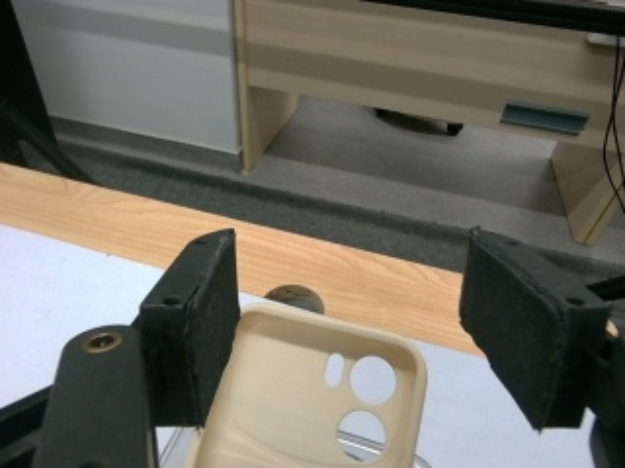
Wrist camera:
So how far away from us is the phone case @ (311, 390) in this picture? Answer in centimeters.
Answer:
approximately 16.7 cm
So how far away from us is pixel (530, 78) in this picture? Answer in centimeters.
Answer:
approximately 110.3 cm
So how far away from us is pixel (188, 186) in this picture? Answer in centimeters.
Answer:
approximately 150.7 cm
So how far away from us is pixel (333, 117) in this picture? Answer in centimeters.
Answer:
approximately 195.9 cm
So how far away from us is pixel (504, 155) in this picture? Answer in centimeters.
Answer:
approximately 178.5 cm
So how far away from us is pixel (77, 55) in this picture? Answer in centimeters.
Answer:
approximately 144.0 cm
